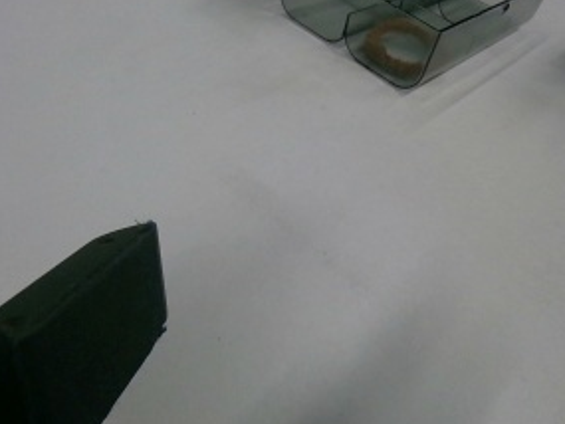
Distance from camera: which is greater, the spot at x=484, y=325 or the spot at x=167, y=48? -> The more distant is the spot at x=167, y=48.
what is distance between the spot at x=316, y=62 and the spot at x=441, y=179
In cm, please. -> About 11.4 centimetres.
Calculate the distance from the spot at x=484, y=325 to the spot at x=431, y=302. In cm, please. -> About 2.4 centimetres, straight-line.
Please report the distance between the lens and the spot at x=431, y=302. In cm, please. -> I'd estimate 17.4 centimetres.
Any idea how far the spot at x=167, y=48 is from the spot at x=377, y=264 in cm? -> Estimated: 17.9 centimetres.
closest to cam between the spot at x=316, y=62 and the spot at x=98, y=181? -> The spot at x=98, y=181 is nearer.
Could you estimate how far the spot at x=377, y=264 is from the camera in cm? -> I'd estimate 18.3 centimetres.
